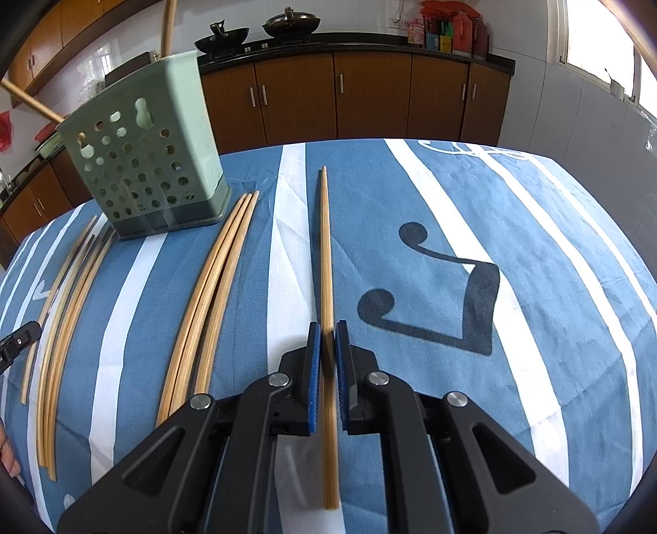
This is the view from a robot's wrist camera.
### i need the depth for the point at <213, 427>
61 mm

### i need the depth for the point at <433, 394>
105 mm

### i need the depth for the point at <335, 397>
109 mm

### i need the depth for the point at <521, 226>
184 mm

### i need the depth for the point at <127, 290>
155 mm

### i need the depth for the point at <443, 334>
126 mm

